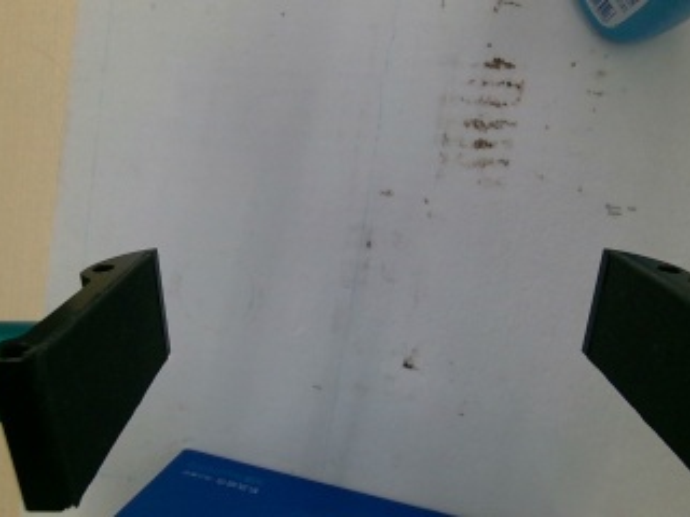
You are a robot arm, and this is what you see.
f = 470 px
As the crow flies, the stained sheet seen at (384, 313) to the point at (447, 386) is 0.057 metres.
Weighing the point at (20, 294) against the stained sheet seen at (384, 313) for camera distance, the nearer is the stained sheet seen at (384, 313).
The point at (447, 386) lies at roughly 0.280 metres from the camera.
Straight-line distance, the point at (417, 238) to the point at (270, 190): 0.093 metres.
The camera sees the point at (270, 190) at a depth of 0.285 metres.
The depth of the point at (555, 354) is 0.271 metres.
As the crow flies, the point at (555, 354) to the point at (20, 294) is 0.360 metres.
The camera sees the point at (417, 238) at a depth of 0.276 metres.
